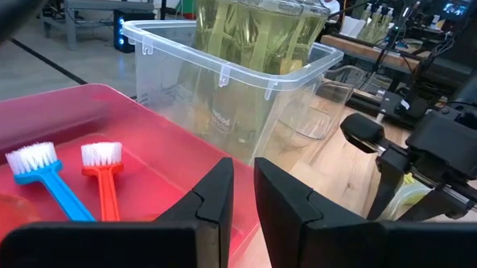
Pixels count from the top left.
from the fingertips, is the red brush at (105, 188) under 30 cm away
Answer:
yes
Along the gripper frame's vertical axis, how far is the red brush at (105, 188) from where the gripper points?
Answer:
8.0 cm down
